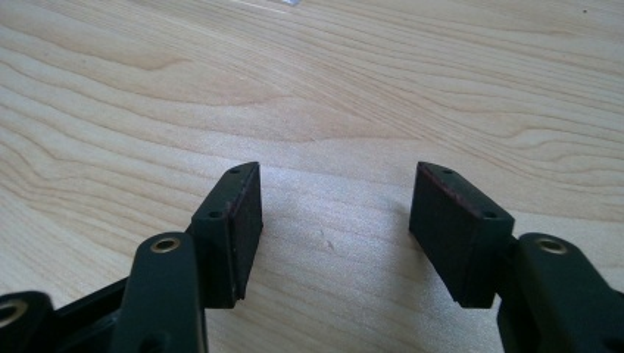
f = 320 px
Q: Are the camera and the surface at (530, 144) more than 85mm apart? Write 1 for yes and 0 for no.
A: 1
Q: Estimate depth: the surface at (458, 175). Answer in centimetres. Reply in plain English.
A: The distance between the lens and the surface at (458, 175) is 8.7cm.
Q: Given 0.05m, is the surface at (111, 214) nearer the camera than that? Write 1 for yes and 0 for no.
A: 0
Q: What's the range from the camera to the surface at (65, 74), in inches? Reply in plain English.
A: Along the camera's viewing axis, the surface at (65, 74) is 5.7in out.
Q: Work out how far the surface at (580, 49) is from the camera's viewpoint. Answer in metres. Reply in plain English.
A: The depth of the surface at (580, 49) is 0.156m.
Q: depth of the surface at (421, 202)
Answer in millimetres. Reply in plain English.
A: In camera coordinates, the surface at (421, 202) has a depth of 91mm.
